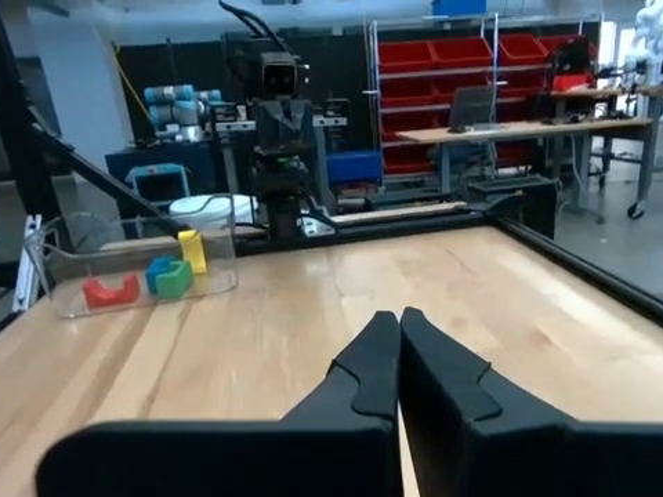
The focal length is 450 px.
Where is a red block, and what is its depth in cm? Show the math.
Position in the image: (101, 297)
Opposite edges: (85, 294), (140, 288)
Size in the image = √((140 − 85)² + (294 − 288)²) = 55 px
Real size ≈ 6.7 cm
Depth = focal length × real size / size in the image = 450 × 6.7 / 55 = 54.8 cm
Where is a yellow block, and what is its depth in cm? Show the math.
Position in the image: (187, 236)
Opposite edges: (187, 231), (198, 272)
Size in the image = √((198 − 187)² + (272 − 231)²) = 42 px
Real size ≈ 5.7 cm
Depth = focal length × real size / size in the image = 450 × 5.7 / 42 = 61.1 cm
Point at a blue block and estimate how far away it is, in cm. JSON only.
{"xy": [159, 267], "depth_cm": 57.7}
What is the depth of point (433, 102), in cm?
378.4
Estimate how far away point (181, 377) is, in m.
0.425
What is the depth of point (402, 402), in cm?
9.0
